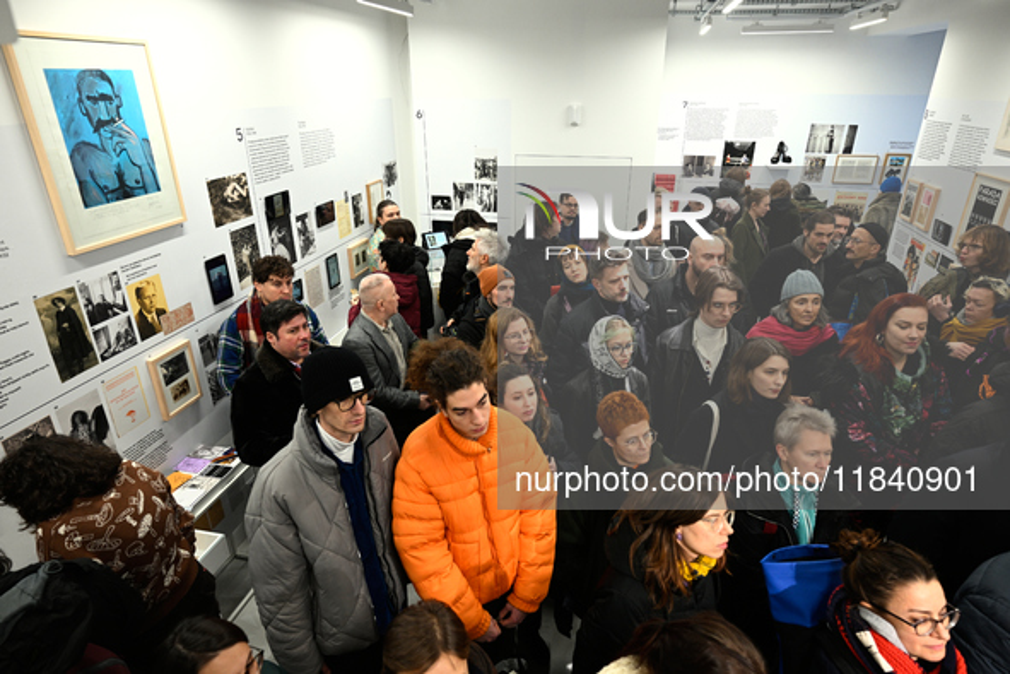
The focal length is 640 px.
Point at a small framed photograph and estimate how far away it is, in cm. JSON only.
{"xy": [175, 378], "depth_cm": 253.2}
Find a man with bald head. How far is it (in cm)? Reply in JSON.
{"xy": [387, 354], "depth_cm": 245.7}
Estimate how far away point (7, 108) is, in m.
1.858
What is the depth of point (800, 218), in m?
1.127
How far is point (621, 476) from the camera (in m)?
1.294
